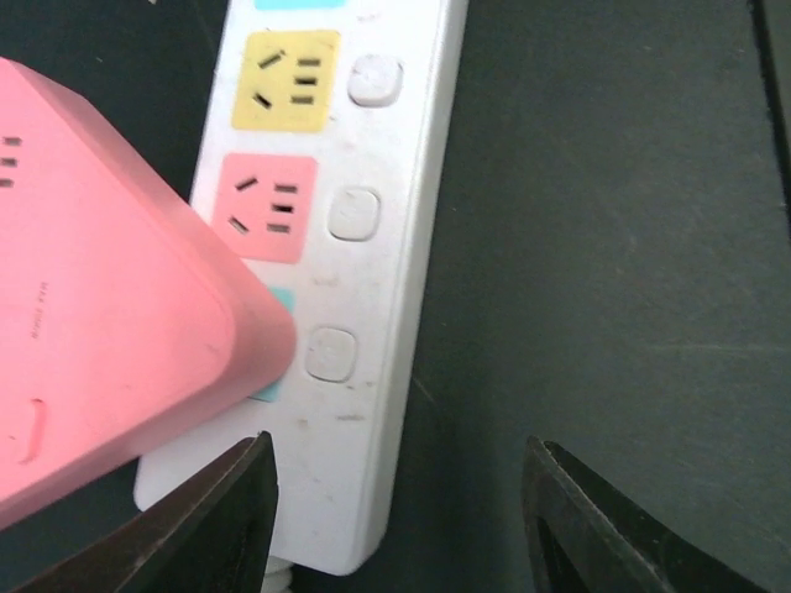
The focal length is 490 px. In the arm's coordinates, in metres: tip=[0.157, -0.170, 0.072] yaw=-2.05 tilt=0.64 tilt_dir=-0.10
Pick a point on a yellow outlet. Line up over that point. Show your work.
Yellow outlet: pixel (284, 92)
Spot straight below the gripper: (455, 430)
Offset right in the picture ≈ -0.049 m
Offset up in the picture ≈ 0.107 m
Picture right, in the arm's axes = (cos(yaw), sin(yaw)) = (cos(-2.05), sin(-2.05)) = (-0.461, -0.887)
Picture up, in the arm's axes = (-sin(yaw), cos(yaw)) = (0.887, -0.461)
Move = offset right · picture right + offset up · picture up = -0.049 · (-0.461, -0.887) + 0.107 · (0.887, -0.461) = (0.117, -0.006) m
New position = tip + move = (0.157, -0.170) + (0.117, -0.006) = (0.274, -0.176) m
Distance to move = √(0.117² + (-0.006)²) = 0.117 m
Lined up already (within 0.02 m)? 0.117 ≥ 0.02, so no
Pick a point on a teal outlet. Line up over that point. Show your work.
Teal outlet: pixel (284, 295)
Spot straight below the gripper: (455, 430)
Offset right in the picture ≈ -0.047 m
Offset up in the picture ≈ 0.041 m
Picture right, in the arm's axes = (cos(yaw), sin(yaw)) = (cos(-2.05), sin(-2.05)) = (-0.461, -0.887)
Picture up, in the arm's axes = (-sin(yaw), cos(yaw)) = (0.887, -0.461)
Move = offset right · picture right + offset up · picture up = -0.047 · (-0.461, -0.887) + 0.041 · (0.887, -0.461) = (0.058, 0.023) m
New position = tip + move = (0.157, -0.170) + (0.058, 0.023) = (0.215, -0.147) m
Distance to move = √(0.058² + 0.023²) = 0.062 m
Lined up already (within 0.02 m)? 0.062 ≥ 0.02, so no
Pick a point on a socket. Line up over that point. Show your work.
Socket: pixel (265, 194)
Spot straight below the gripper: (455, 430)
Offset right in the picture ≈ -0.055 m
Offset up in the picture ≈ 0.073 m
Picture right, in the arm's axes = (cos(yaw), sin(yaw)) = (cos(-2.05), sin(-2.05)) = (-0.461, -0.887)
Picture up, in the arm's axes = (-sin(yaw), cos(yaw)) = (0.887, -0.461)
Move = offset right · picture right + offset up · picture up = -0.055 · (-0.461, -0.887) + 0.073 · (0.887, -0.461) = (0.090, 0.015) m
New position = tip + move = (0.157, -0.170) + (0.090, 0.015) = (0.247, -0.155) m
Distance to move = √(0.090² + 0.015²) = 0.091 m
Lined up already (within 0.02 m)? 0.091 ≥ 0.02, so no
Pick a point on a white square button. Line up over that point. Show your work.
White square button: pixel (377, 74)
Spot straight below the gripper: (455, 430)
Offset right in the picture ≈ -0.018 m
Offset up in the picture ≈ 0.108 m
Picture right, in the arm's axes = (cos(yaw), sin(yaw)) = (cos(-2.05), sin(-2.05)) = (-0.461, -0.887)
Picture up, in the arm's axes = (-sin(yaw), cos(yaw)) = (0.887, -0.461)
Move = offset right · picture right + offset up · picture up = -0.018 · (-0.461, -0.887) + 0.108 · (0.887, -0.461) = (0.104, -0.034) m
New position = tip + move = (0.157, -0.170) + (0.104, -0.034) = (0.261, -0.204) m
Distance to move = √(0.104² + (-0.034)²) = 0.109 m
Lined up already (within 0.02 m)? 0.109 ≥ 0.02, so no
